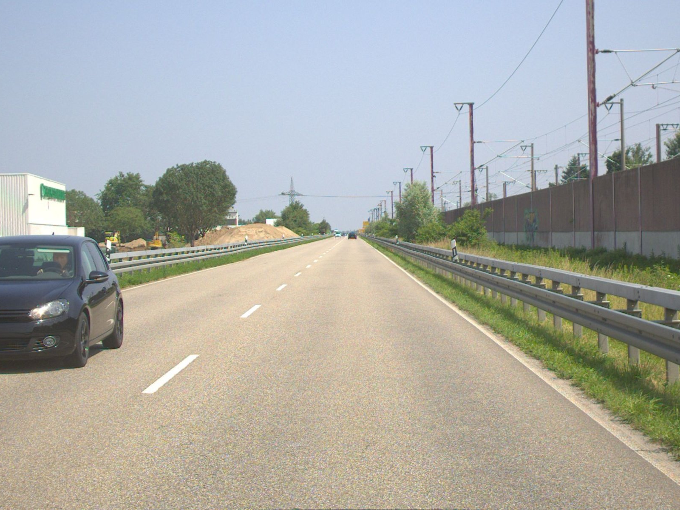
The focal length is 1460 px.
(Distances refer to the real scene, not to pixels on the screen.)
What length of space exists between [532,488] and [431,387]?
5.46 meters

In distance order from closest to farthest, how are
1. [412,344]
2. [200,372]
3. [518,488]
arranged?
[518,488] < [200,372] < [412,344]

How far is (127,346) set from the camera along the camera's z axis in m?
18.7

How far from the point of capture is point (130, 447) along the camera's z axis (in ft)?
33.7

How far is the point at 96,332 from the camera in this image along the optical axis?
55.3 ft

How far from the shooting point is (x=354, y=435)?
10875mm

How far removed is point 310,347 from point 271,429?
756cm

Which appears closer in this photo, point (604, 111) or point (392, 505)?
point (392, 505)

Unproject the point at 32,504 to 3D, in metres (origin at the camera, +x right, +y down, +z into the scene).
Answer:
(-1.71, 1.38, 8.11)

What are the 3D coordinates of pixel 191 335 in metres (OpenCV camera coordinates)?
(-2.10, 1.14, 20.62)

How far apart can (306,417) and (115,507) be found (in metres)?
4.00

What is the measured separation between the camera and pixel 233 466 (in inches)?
372

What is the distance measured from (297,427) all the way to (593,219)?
5325cm

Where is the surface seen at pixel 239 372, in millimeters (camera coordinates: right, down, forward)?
(-1067, 1239, 15402)

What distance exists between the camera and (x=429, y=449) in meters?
10.4

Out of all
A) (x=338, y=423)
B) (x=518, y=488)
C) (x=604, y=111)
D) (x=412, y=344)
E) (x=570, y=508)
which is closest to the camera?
(x=570, y=508)

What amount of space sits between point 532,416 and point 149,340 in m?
8.60

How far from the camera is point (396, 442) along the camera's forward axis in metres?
10.5

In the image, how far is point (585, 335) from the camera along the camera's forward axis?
64.8 ft

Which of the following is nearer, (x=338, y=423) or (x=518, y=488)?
(x=518, y=488)

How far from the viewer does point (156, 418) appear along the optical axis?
38.6 ft

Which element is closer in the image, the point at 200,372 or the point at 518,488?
the point at 518,488

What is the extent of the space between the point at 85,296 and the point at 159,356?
1.14 m
